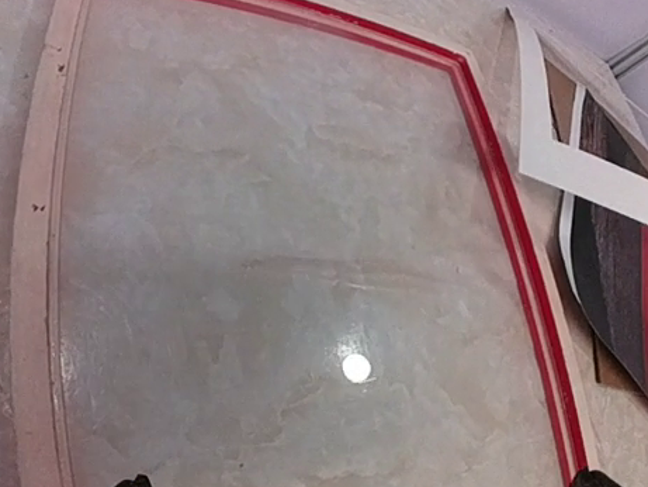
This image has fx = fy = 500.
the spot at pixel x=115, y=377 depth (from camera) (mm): 187
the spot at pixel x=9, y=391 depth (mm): 162
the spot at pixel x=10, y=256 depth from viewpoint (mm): 182
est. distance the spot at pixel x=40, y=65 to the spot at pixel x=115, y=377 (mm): 149
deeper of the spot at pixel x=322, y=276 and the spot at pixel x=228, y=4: spot at pixel x=228, y=4
